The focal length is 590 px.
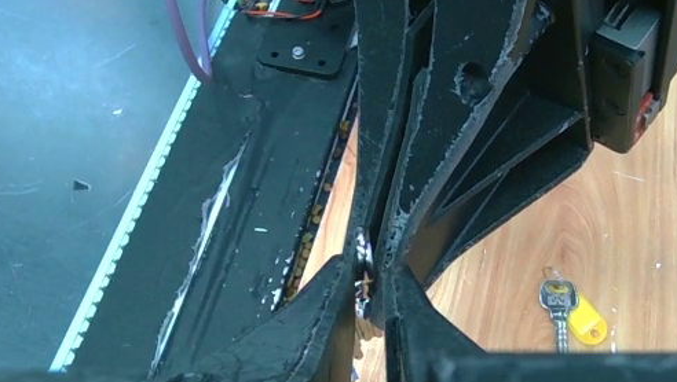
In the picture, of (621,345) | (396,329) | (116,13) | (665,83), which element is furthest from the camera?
(116,13)

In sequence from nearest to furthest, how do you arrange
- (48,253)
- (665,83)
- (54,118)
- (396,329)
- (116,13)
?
(396,329)
(665,83)
(48,253)
(54,118)
(116,13)

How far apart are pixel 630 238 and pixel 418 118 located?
331 millimetres

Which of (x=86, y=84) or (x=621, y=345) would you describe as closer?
(x=621, y=345)

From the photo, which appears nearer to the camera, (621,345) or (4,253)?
(621,345)

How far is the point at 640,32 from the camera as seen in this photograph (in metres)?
0.12

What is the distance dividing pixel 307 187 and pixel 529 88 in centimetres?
30.2

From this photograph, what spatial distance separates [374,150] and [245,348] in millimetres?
65

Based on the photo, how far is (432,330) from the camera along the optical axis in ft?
0.32

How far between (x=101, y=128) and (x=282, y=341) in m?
0.43

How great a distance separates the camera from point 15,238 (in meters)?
0.44

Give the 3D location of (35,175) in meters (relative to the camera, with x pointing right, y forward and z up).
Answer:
(-0.226, 0.463, 0.012)

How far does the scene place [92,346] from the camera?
0.40 m

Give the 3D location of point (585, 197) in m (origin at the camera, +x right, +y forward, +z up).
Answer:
(0.180, 0.416, -0.005)

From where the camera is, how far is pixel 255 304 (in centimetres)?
40.2

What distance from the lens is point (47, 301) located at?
41.5 centimetres

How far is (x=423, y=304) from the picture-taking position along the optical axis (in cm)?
11.1

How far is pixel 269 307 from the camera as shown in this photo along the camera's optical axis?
40.1cm

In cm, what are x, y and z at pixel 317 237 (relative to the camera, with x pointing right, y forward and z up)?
(-1.4, 42.3, -3.3)

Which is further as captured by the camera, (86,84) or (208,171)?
(86,84)

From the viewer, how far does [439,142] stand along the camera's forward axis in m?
0.13

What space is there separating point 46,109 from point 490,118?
44.2cm

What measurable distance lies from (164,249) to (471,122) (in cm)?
34.1
